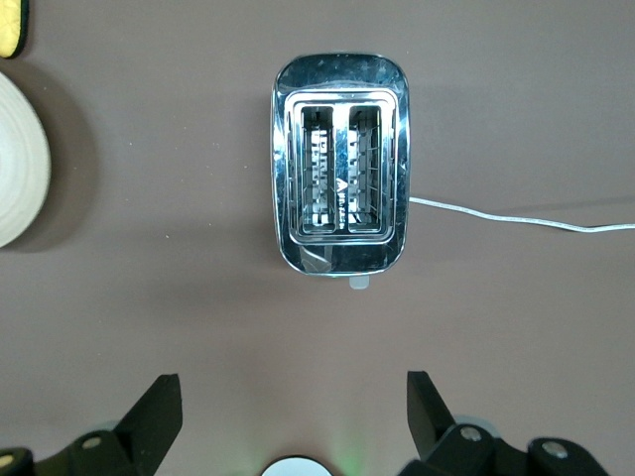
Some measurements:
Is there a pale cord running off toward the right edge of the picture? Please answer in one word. Yes
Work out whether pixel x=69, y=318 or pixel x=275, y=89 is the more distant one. Pixel x=69, y=318.
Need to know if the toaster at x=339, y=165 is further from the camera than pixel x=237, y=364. No.
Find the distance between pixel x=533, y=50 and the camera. ~0.567 metres.
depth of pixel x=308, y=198 ~0.455 metres.
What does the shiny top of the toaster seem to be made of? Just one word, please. Metal
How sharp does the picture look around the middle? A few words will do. Fairly sharp and clear
